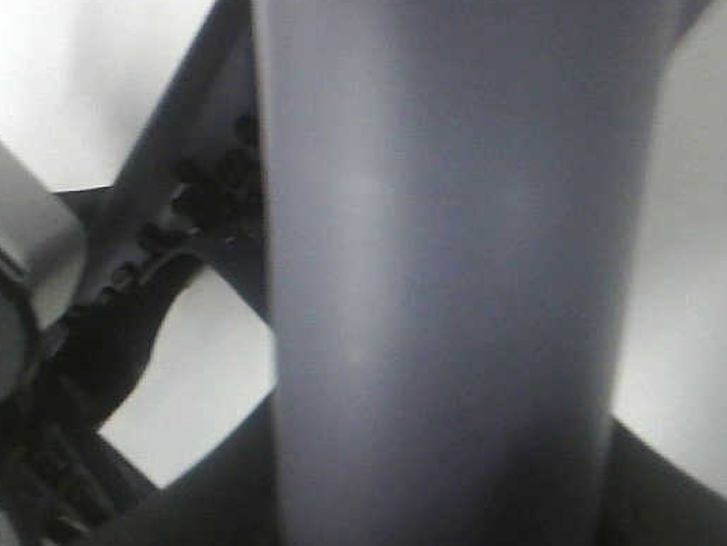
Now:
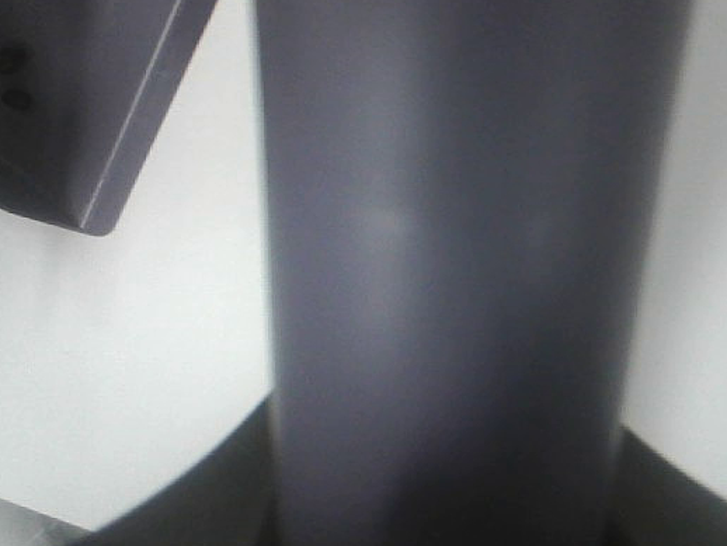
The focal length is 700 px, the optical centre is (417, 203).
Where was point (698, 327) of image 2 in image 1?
out of view
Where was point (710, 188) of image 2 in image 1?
out of view
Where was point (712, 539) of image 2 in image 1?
on the gripper
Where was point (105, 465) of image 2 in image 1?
out of view
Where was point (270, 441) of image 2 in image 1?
on the gripper
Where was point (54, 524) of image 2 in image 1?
out of view
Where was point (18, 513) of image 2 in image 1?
out of view
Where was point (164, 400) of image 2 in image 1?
out of view
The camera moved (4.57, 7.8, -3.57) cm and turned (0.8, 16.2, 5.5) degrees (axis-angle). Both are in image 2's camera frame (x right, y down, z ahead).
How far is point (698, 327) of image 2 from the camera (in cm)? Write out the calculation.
Match in image 1: out of view, so can't triangulate
Depth ≈ 24.3 cm
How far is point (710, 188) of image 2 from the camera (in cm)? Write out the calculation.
Match in image 1: out of view, so can't triangulate
Depth ≈ 22.9 cm
